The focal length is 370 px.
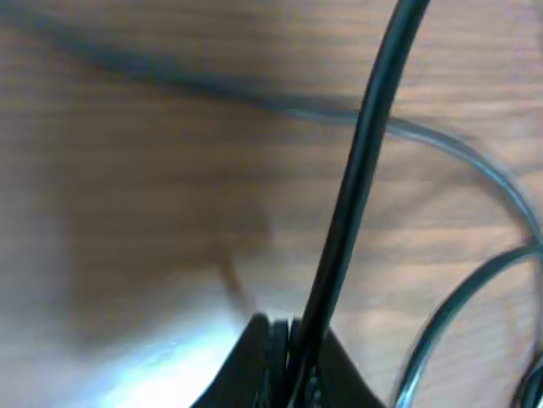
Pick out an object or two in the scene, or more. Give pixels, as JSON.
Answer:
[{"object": "single black cable", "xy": [360, 170]}]

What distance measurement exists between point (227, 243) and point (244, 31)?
0.225ft

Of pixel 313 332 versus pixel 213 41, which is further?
pixel 213 41

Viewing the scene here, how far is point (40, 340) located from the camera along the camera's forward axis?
110 millimetres

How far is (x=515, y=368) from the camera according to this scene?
157 mm

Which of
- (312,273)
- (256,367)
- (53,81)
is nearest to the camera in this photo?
(256,367)

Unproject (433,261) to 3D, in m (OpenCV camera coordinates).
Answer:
(0.064, 0.023, 0.142)

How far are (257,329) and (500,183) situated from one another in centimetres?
12.4

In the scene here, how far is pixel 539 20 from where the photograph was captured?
14.7cm

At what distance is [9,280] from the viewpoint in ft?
0.350

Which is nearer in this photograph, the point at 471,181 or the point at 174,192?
the point at 174,192

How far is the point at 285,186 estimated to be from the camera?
0.125 meters

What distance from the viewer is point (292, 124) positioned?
0.124 m

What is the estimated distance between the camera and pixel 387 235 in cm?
13.6

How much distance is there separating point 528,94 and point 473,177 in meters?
0.045

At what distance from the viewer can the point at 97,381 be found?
114mm

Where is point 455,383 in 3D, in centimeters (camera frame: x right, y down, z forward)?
(7.7, 7.5, 14.9)
